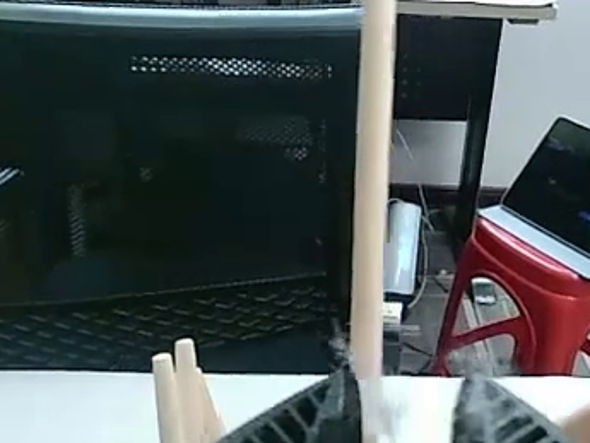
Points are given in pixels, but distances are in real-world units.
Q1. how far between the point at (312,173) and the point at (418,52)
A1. 47.3 in

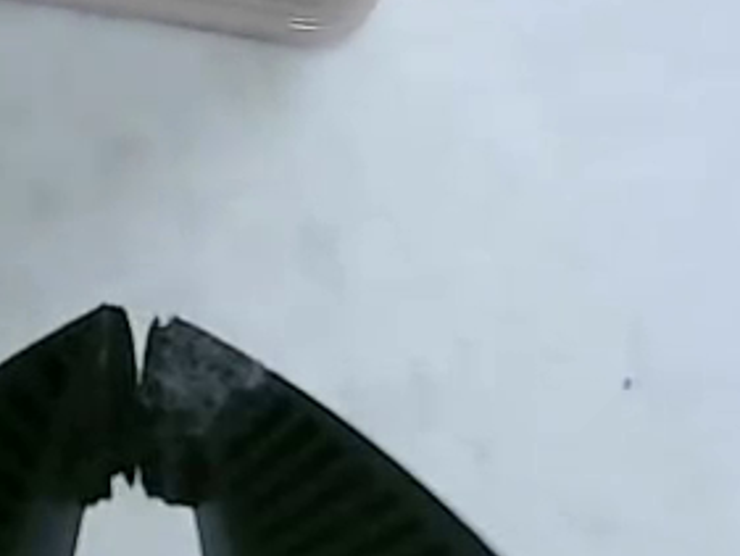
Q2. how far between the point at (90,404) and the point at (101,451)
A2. 0.2 in

